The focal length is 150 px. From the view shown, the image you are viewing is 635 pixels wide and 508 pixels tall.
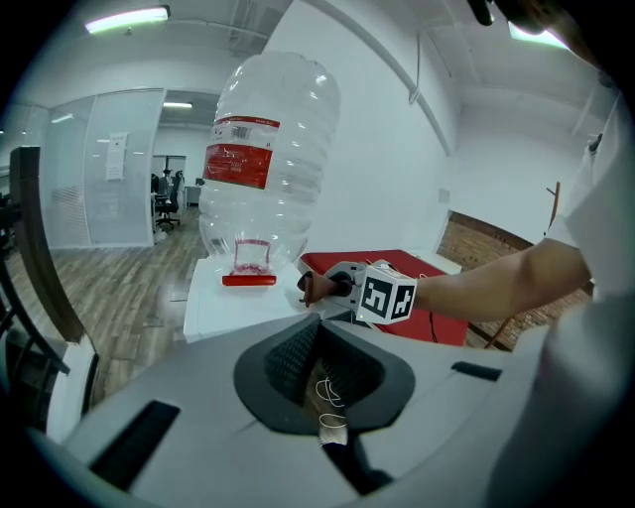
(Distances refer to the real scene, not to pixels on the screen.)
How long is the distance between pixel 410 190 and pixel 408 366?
56.82 inches

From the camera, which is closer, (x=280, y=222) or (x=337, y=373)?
(x=337, y=373)

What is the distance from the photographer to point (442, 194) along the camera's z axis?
5.084 feet

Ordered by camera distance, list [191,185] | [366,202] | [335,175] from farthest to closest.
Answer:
[191,185]
[366,202]
[335,175]

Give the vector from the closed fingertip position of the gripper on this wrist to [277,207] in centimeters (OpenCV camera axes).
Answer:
(-7.2, -11.9, 12.0)

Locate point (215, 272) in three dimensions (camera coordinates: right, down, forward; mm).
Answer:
(-260, 60, 340)

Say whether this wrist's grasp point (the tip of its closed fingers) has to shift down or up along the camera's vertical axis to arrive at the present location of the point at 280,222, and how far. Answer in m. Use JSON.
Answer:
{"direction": "up", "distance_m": 0.098}

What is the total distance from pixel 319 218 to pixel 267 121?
0.62 meters

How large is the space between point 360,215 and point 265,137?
2.761 feet

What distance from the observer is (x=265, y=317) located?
0.875 ft

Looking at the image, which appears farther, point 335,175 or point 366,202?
point 366,202

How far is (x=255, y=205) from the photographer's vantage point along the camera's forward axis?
0.21 meters

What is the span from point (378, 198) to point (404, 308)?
3.046 ft

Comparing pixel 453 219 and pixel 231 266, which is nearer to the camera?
pixel 231 266

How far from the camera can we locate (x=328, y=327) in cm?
9.1

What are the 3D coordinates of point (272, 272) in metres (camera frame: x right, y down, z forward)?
(-0.091, 0.047, 0.295)

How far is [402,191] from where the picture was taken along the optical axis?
1083 millimetres

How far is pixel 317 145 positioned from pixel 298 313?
32.2 cm

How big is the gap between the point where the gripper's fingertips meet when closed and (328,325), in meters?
0.02

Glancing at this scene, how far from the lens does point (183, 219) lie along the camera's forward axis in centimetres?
285.7

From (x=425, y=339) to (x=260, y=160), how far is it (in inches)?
25.61

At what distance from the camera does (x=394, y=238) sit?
1.28 m

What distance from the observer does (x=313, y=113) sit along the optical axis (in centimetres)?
18.9

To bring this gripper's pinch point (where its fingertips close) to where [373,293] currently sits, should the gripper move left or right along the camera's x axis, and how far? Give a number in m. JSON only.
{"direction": "right", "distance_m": 0.076}

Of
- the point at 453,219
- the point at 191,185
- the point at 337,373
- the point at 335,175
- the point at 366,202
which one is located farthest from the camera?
the point at 191,185

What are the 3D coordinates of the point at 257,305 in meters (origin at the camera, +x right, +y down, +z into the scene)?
(-0.124, 0.116, 0.288)

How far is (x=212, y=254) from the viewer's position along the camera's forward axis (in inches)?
10.08
